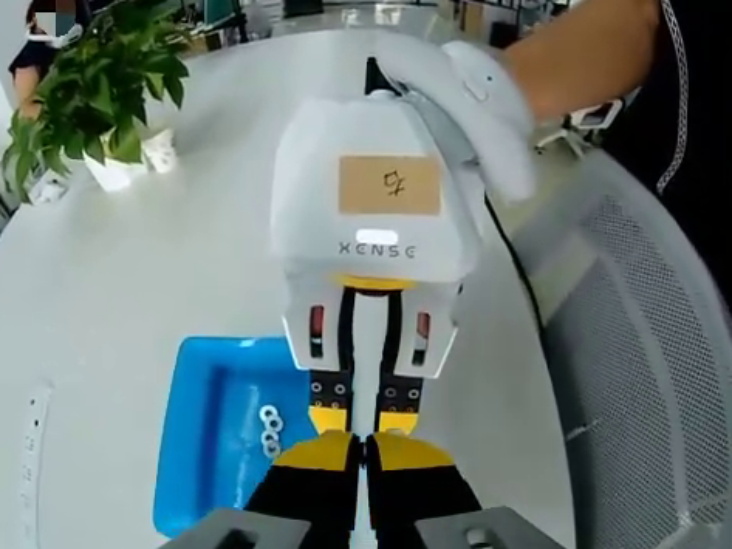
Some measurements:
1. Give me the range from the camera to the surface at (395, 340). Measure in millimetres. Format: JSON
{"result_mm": 157}
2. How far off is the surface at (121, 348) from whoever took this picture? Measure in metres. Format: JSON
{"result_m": 0.284}
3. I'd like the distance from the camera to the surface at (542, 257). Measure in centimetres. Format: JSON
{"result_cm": 34.3}
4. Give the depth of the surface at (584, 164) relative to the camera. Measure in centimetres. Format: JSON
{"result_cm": 26.7}
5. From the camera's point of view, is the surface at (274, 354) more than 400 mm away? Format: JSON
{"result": false}
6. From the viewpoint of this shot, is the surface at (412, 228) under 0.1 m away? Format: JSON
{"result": true}
